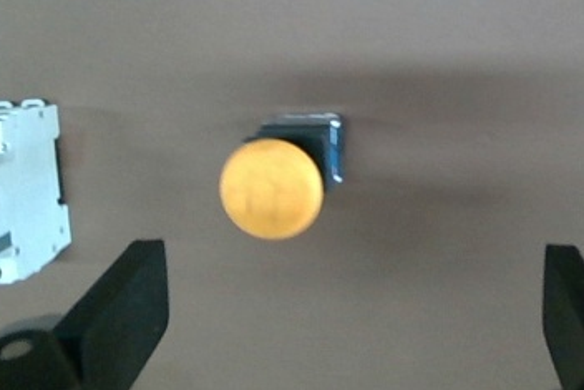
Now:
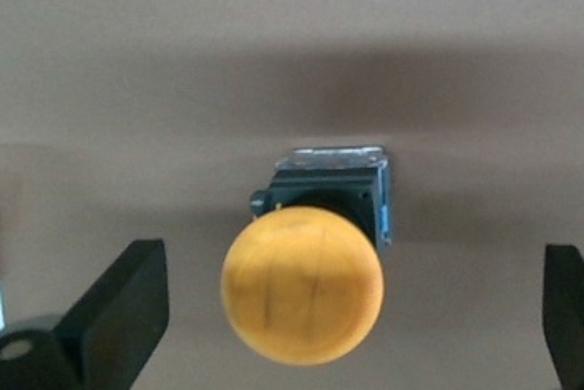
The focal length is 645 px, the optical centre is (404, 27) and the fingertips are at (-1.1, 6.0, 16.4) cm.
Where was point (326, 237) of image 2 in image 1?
[285, 157]
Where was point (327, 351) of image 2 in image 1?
[286, 229]
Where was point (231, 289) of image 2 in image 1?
[226, 188]
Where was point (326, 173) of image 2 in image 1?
[294, 127]
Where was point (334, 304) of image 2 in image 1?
[289, 199]
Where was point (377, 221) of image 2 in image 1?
[327, 157]
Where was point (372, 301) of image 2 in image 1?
[313, 198]
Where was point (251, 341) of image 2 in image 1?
[238, 222]
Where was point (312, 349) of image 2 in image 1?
[277, 228]
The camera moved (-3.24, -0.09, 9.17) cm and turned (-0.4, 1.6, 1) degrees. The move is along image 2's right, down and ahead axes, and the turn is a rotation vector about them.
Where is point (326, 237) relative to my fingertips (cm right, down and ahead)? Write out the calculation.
Match in image 1: (285, 157)
Lens distortion: small
Corrected for the turn = (285, 157) rotated by (0.4, -1.6, -1) degrees = (269, 155)
Disparity in y = 155 − 237 = -82 px
Pixels from centre = 155 − 27 = 128 px
Depth = (focal length × move down − pixels from centre × move ahead) / disparity = (645 × (-0.09) − 128 × 9.17) / (-82) = (-58.05 − 1173.76) / (-82) = -1231.81 / (-82) = 15.0 cm
Right of the camera = (x − centre x) × depth / focal length = (326 − 404) × 15.0 / 645 = -1.8 cm
Down from the camera = (y − centre y) × depth / focal length = (237 − 27) × 15.0 / 645 = 4.9 cm
From the fingertips = (right, down, depth) − fingertips = (-1.8, 4.9, 15.0) − (-1.1, 6.0, 16.4) = (-0.7, -1.1, -1.4) cm
Between the fingers? maybe
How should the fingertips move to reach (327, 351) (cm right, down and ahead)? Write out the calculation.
Match in image 1: (286, 229)
Lens distortion: small
Corrected for the turn = (286, 229) rotated by (0.4, -1.6, -1) degrees = (271, 227)
Disparity in y = 227 − 351 = -124 px
Pixels from centre = 227 − 27 = 200 px
Depth = (focal length × move down − pixels from centre × move ahead) / disparity = (645 × (-0.09) − 200 × 9.17) / (-124) = (-58.05 − 1834) / (-124) = -1892.05 / (-124) = 15.3 cm
Right of the camera = (x − centre x) × depth / focal length = (327 − 404) × 15.3 / 645 = -1.8 cm
Down from the camera = (y − centre y) × depth / focal length = (351 − 27) × 15.3 / 645 = 7.7 cm
From the fingertips = (right, down, depth) − fingertips = (-1.8, 7.7, 15.3) − (-1.1, 6.0, 16.4) = (-0.7, 1.7, -1.1) cm
Between the fingers? maybe
